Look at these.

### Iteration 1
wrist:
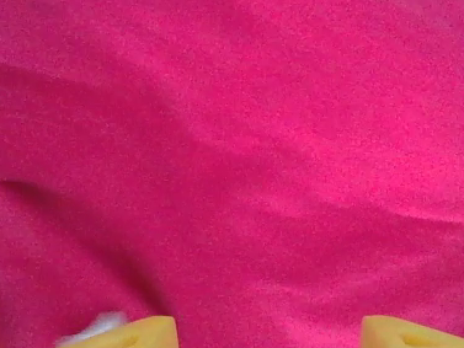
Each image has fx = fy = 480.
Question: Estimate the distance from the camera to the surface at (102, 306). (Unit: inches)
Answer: 7.1 in

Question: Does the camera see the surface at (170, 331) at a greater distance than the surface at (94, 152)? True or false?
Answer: False


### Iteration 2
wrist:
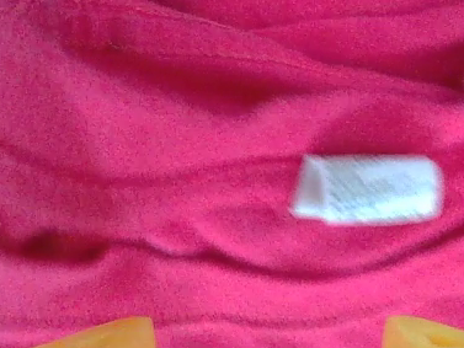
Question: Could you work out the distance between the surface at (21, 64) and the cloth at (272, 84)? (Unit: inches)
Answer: 2.0 in

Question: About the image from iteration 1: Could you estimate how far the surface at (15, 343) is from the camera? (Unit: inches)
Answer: 6.8 in

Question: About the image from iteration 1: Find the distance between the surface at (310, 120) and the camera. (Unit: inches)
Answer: 7.4 in

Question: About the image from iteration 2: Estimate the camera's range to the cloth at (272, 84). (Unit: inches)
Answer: 4.1 in

